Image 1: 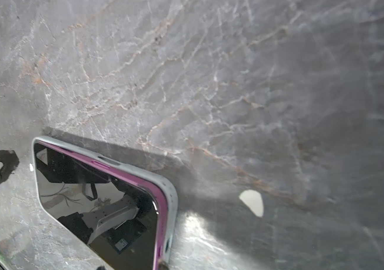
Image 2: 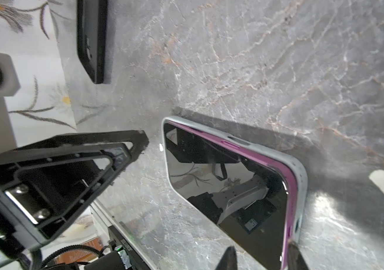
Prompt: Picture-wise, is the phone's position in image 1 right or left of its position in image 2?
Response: Left

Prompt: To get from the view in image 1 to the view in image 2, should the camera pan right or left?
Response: Left

